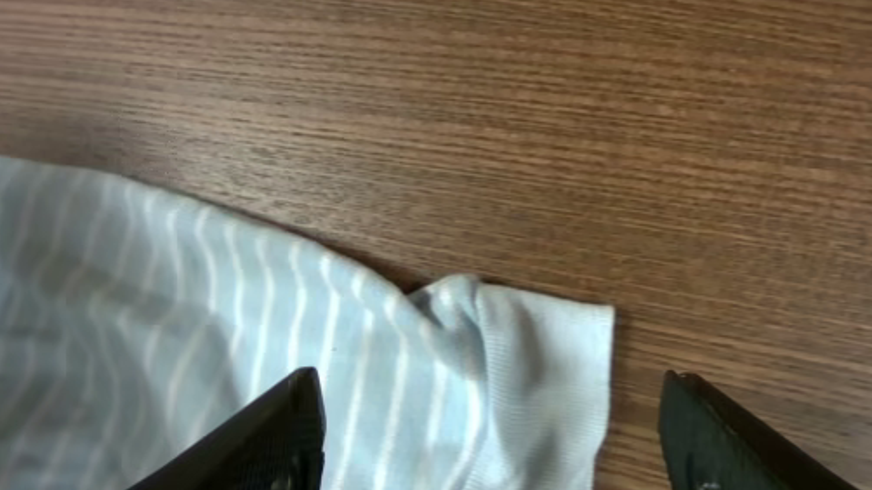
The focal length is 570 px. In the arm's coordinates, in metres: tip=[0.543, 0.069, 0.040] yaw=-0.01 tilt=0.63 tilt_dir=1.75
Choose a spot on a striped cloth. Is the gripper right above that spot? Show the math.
Striped cloth: pixel (146, 304)
Spot straight below the gripper: (532, 365)
Gap right in the image: about -0.113 m
Gap up in the image: about 0.014 m
Image right, in the arm's axes = (cos(yaw), sin(yaw)) = (cos(-0.01), sin(-0.01)) = (1.000, -0.010)
Image up, in the arm's axes = (-sin(yaw), cos(yaw)) = (0.010, 1.000)
Move = gap right * image right + gap up * image up = -0.113 * (1.000, -0.010) + 0.014 * (0.010, 1.000) = (-0.113, 0.015) m
New position = tip + move = (0.543, 0.069) + (-0.113, 0.015) = (0.430, 0.084) m
Distance to move = sqrt((-0.113)^2 + 0.015^2) = 0.114 m
Lined up (within 0.02 m)? 0.114 >= 0.02, so no
